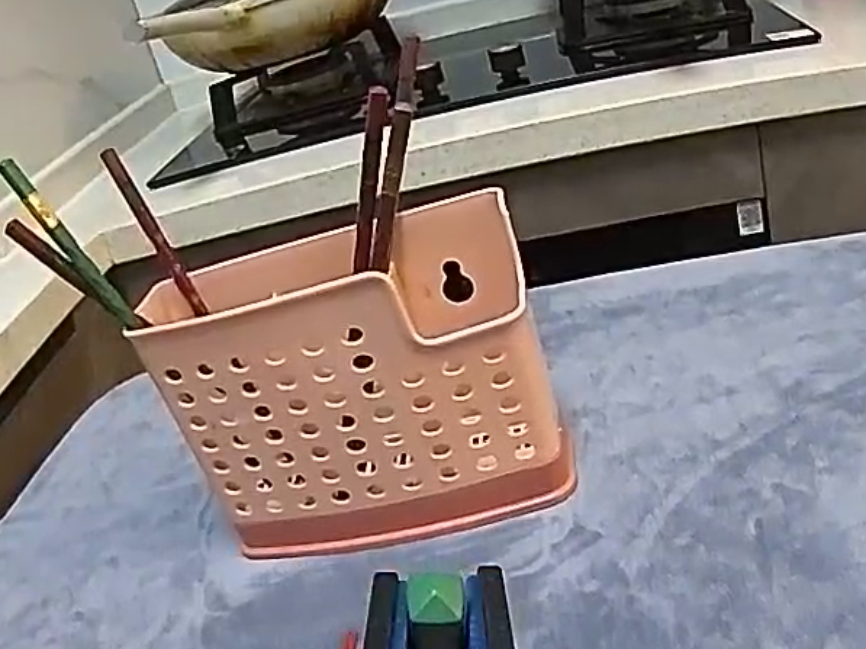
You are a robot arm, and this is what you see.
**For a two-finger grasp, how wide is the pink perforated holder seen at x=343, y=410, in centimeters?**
18.0 centimeters.

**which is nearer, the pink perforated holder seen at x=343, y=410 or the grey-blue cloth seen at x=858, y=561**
The grey-blue cloth.

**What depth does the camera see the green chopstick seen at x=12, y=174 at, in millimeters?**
365 millimeters.

